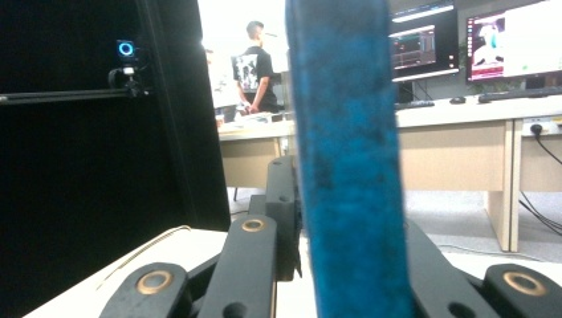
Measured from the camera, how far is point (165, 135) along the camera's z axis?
5.127ft

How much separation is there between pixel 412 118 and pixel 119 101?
56.09 inches

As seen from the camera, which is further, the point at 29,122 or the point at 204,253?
the point at 29,122

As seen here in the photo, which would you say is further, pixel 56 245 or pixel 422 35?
pixel 422 35

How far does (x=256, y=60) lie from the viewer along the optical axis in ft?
9.205

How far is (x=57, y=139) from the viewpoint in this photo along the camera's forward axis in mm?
1146

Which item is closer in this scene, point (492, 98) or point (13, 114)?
point (13, 114)

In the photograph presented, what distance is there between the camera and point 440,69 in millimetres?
1619

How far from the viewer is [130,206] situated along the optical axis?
139.9cm

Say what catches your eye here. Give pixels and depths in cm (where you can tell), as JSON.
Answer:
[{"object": "blue box", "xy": [345, 159]}, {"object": "standing person", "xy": [256, 65], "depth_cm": 281.3}]

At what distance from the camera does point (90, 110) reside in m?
1.259

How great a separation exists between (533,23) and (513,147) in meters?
0.640

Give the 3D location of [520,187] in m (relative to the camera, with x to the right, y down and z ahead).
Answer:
(1.085, 0.129, 1.293)

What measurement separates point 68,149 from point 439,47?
6.217 feet

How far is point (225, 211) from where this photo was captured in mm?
1719

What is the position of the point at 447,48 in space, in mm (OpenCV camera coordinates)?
(919, -609, 1575)

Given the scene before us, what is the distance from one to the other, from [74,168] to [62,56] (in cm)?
47.0

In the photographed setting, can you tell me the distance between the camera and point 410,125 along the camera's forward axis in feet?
4.683
